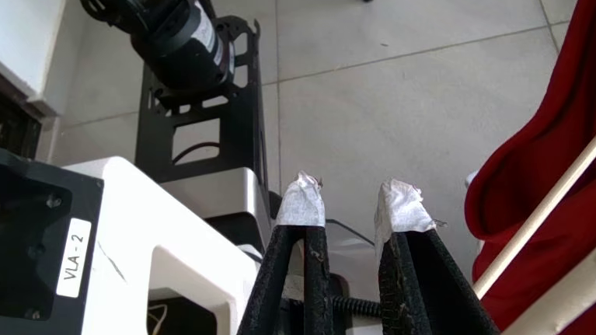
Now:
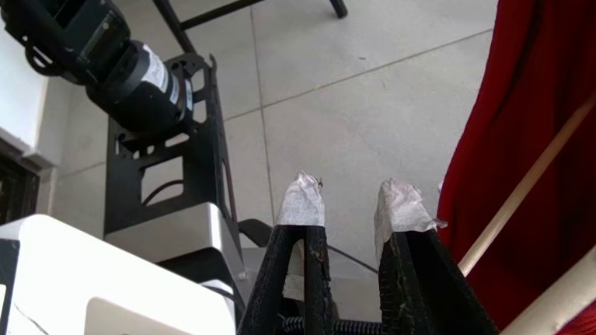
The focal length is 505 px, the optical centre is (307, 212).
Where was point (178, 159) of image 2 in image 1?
[215, 121]
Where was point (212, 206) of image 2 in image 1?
[249, 171]
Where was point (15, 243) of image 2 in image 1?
[99, 182]
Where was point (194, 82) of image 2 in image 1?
[237, 46]
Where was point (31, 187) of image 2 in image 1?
[32, 134]
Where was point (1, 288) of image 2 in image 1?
[87, 225]
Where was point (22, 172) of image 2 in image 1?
[24, 118]
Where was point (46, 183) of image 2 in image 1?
[47, 131]
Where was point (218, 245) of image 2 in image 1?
[252, 210]
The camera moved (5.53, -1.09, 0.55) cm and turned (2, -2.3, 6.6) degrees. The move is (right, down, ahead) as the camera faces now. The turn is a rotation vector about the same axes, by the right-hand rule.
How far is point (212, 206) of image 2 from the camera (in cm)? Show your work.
In image 1: (249, 171)
Lens distortion: small
Corrected for the turn = (249, 171) rotated by (-2, 2.3, -6.6) degrees = (266, 195)
Disparity in x = 266 - 212 = 54 px
Pixels from centre = 266 - 307 = -41 px
Depth = (focal length * move right - pixels from centre * move ahead) / disparity = (505 * 5.53 - (-41) * 0.55) / 54 = (2792.65 - (-22.55)) / 54 = 2815.2 / 54 = 52.1 cm
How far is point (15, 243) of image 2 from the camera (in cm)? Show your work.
In image 1: (99, 182)
Lens distortion: small
Corrected for the turn = (99, 182) rotated by (-2, 2.3, -6.6) degrees = (121, 222)
Disparity in x = 121 - 15 = 106 px
Pixels from centre = 121 - 307 = -186 px
Depth = (focal length * move right - pixels from centre * move ahead) / disparity = (505 * 5.53 - (-186) * 0.55) / 106 = (2792.65 - (-102.3)) / 106 = 2894.95 / 106 = 27.3 cm
